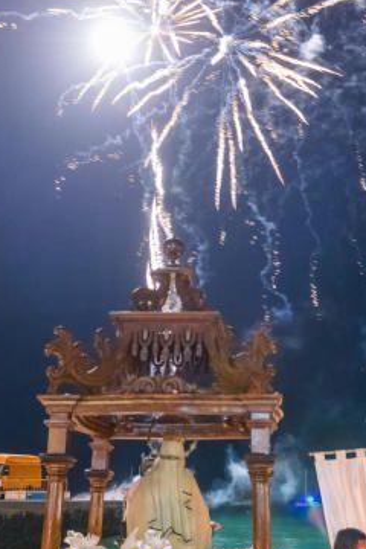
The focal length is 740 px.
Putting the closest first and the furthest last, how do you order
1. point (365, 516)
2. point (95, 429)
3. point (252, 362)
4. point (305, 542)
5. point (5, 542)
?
point (252, 362) → point (95, 429) → point (365, 516) → point (5, 542) → point (305, 542)

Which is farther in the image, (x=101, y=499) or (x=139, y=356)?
(x=101, y=499)

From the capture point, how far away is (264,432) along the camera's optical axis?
473 centimetres

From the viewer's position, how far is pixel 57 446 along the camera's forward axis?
16.0ft

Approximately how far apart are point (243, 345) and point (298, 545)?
178 ft

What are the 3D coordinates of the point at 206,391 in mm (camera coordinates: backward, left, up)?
(-4755, -155, -767)

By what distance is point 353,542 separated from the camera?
5828 millimetres

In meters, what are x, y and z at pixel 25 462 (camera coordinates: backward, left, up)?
(-44.88, 9.50, -11.50)

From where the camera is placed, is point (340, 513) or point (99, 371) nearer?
point (99, 371)

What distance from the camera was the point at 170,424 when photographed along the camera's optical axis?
5712 millimetres

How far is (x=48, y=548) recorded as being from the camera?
470cm

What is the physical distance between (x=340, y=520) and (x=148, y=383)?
3.93 meters

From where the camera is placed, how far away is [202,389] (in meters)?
4.77

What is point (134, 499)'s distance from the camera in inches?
204

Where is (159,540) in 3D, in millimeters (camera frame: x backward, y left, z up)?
(-4639, 146, -1687)

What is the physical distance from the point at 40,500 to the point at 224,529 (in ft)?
106

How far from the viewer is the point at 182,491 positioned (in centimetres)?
507

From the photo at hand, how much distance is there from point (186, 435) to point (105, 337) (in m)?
1.55

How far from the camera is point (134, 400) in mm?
4732

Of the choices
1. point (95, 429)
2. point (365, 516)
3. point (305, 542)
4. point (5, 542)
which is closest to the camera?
point (95, 429)

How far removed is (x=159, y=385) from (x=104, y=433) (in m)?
1.68

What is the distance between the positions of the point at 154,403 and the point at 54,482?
3.03 feet
